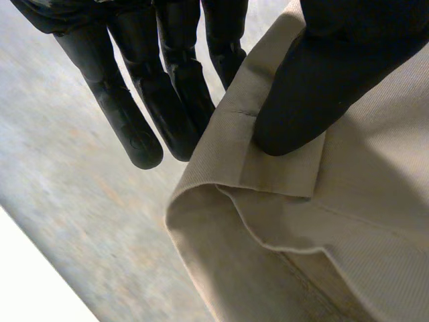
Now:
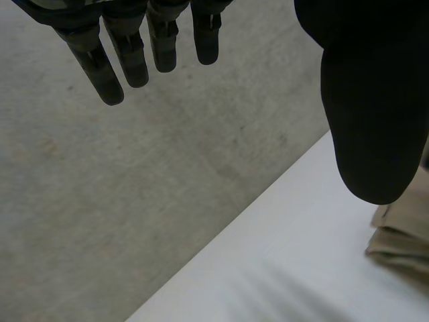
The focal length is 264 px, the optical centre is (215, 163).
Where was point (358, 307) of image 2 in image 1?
out of view
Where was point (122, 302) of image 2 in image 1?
out of view
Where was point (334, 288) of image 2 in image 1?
out of view
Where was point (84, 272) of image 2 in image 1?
out of view
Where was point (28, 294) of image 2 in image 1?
out of view
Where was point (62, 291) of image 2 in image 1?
out of view
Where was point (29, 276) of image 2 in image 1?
out of view
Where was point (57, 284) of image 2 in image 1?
out of view
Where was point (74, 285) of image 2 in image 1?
out of view
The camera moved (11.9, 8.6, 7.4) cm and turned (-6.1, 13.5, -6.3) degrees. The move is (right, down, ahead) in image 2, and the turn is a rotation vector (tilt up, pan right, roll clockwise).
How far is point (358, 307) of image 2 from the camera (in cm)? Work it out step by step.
Match in image 1: out of view, so can't triangulate
Depth ≈ 25.9 cm
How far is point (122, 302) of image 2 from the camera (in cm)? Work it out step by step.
Match in image 1: out of view, so can't triangulate
Depth ≈ 60.2 cm
